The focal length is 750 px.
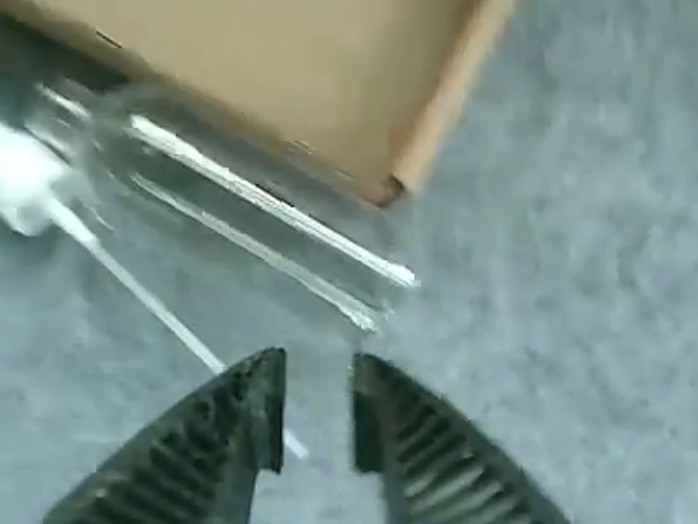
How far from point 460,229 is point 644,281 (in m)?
0.06

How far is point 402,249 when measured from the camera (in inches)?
8.87

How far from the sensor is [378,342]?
223 millimetres

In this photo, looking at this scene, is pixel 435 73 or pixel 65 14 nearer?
pixel 65 14

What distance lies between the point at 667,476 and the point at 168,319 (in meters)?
0.16

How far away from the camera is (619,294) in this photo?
0.23 meters

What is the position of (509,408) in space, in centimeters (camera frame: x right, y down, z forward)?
(4.8, 4.4, 22.5)

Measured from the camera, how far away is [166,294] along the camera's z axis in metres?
0.22

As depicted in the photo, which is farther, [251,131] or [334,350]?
[334,350]

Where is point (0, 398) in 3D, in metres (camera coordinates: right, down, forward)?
(-0.098, 0.038, 0.213)

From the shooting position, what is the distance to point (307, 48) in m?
0.23

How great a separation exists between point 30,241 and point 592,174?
6.68 inches

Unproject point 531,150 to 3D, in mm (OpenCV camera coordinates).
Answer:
(57, -35, 231)

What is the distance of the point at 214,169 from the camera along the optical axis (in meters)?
0.22

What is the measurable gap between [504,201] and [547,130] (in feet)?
0.09

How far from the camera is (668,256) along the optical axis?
0.23m

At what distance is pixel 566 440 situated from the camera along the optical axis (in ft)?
0.74

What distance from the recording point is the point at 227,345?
0.22 meters

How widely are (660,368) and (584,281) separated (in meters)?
0.04

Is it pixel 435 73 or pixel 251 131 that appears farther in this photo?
pixel 435 73

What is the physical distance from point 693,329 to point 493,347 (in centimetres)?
6.3
